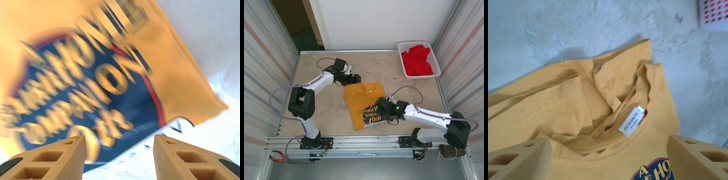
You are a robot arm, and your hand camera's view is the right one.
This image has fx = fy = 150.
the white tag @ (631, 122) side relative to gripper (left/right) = right
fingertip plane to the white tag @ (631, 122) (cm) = 8.9
